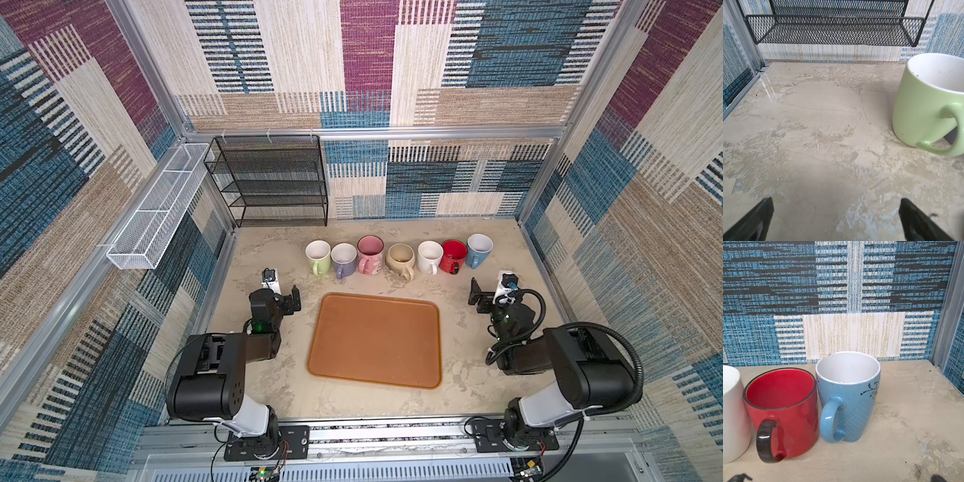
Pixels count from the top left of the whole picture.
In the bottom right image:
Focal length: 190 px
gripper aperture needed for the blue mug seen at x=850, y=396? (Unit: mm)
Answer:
approximately 68 mm
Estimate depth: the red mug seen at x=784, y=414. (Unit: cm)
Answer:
approximately 20.2 cm
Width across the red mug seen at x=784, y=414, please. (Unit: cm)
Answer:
approximately 7.5 cm
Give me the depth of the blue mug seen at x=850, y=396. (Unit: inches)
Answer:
approximately 8.3 in
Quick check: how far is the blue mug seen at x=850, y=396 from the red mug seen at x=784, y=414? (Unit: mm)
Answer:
approximately 74 mm
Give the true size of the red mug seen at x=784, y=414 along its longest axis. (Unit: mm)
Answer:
approximately 115 mm
